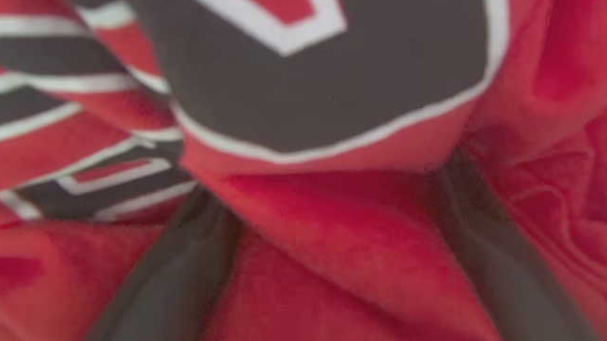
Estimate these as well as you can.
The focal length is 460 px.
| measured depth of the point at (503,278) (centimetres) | 7.1 |
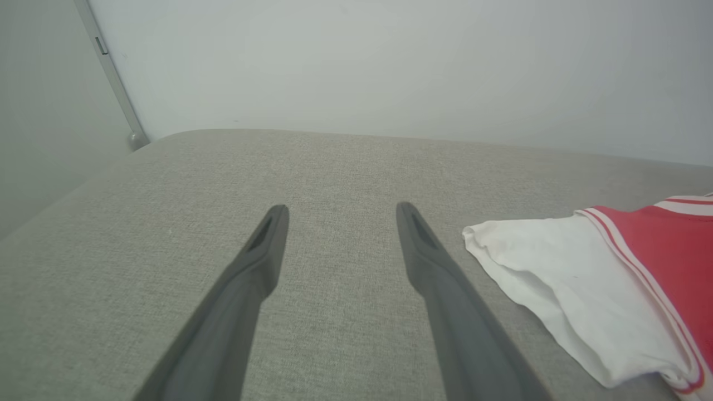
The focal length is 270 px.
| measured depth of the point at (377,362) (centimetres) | 16.1 |
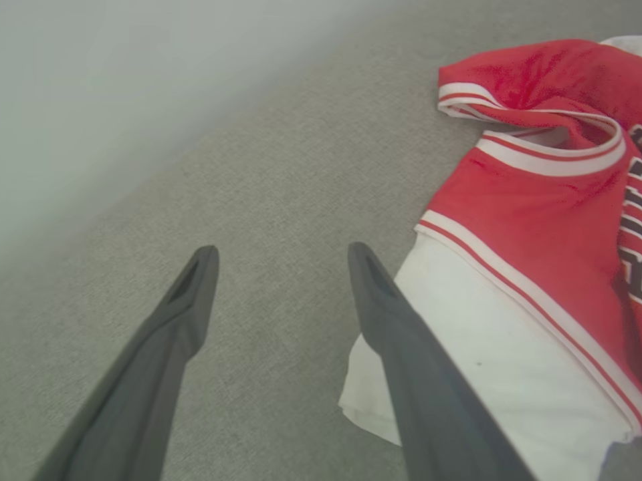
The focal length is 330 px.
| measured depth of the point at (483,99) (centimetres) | 24.7 |
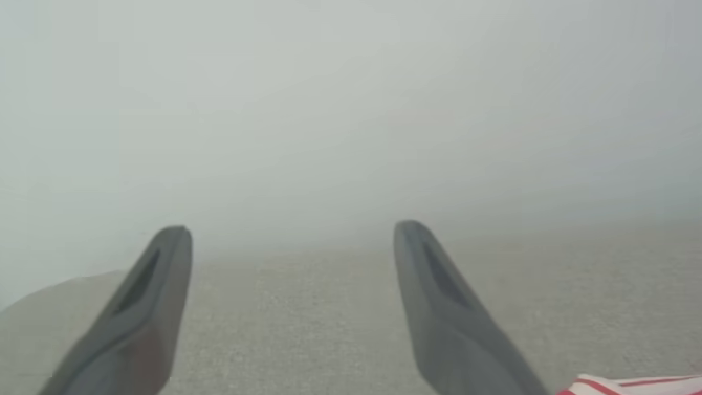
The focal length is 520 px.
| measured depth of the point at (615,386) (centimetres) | 28.6 |
